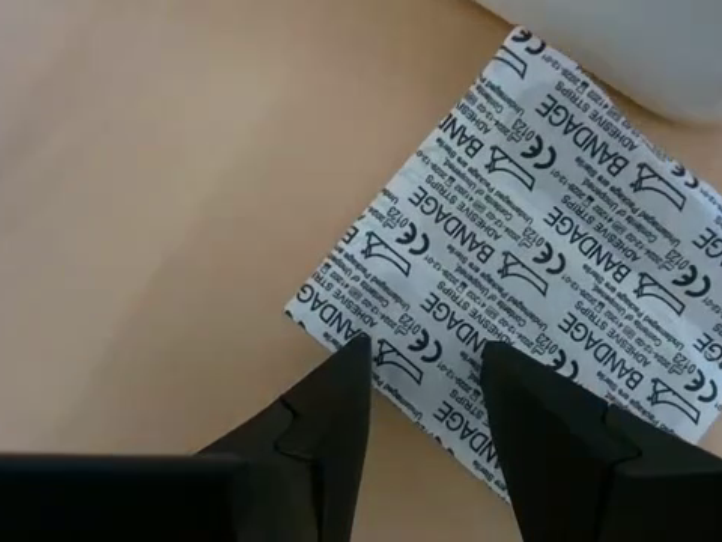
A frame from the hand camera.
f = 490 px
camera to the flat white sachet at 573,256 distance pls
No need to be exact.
10cm.

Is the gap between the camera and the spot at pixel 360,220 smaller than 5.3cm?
No.

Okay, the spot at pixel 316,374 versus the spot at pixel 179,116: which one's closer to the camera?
The spot at pixel 316,374.

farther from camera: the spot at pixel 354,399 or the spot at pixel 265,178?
The spot at pixel 265,178.

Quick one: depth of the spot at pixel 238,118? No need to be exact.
11cm.

